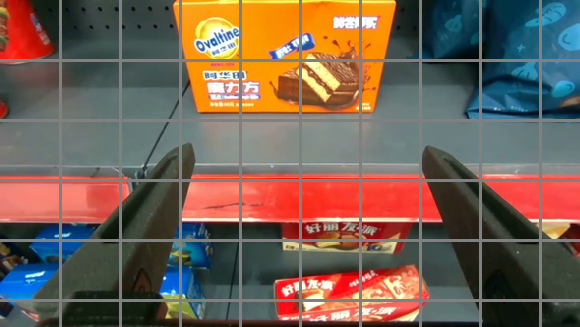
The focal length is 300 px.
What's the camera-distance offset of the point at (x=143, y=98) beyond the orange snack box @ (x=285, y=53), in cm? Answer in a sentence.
My estimate is 5.1 centimetres.
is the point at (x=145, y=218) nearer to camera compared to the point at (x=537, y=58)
Yes.
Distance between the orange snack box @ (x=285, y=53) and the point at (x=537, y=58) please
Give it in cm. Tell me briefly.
Looks like 22.8 centimetres.
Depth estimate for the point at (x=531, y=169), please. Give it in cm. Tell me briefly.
23.9 centimetres from the camera.
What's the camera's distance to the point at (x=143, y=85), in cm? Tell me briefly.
34.6 centimetres or so.
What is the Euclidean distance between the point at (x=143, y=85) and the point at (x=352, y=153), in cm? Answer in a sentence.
My estimate is 25.8 centimetres.
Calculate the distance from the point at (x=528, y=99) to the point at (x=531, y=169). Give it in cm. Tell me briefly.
Just about 8.0 centimetres.
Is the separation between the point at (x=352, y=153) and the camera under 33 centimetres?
Yes.
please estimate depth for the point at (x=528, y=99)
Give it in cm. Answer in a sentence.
I'd estimate 27.6 centimetres.
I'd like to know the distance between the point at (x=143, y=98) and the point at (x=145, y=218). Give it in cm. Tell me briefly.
Roughly 28.1 centimetres in a straight line.
